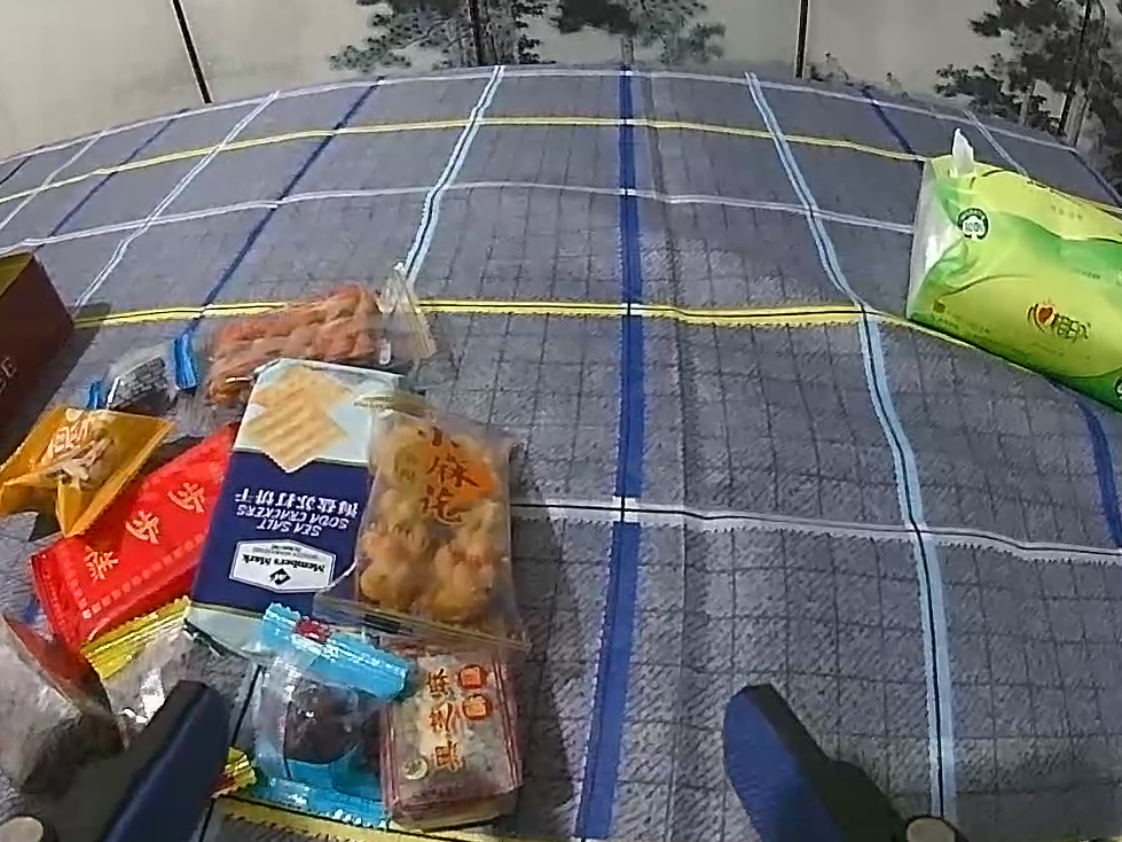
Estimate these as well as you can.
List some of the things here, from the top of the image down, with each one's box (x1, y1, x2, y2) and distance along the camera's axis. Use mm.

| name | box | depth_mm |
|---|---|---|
| clear plastic snack bag | [179, 266, 434, 405] | 270 |
| brown twisted snack bag | [204, 283, 383, 404] | 271 |
| clear plastic snack bag | [85, 336, 189, 418] | 277 |
| blue cracker packet | [187, 359, 400, 655] | 211 |
| clear plastic snack bag | [315, 392, 526, 650] | 181 |
| red snack packet | [31, 424, 235, 650] | 222 |
| clear plastic snack bag | [85, 600, 244, 741] | 189 |
| clear plastic snack bag | [250, 605, 413, 826] | 167 |

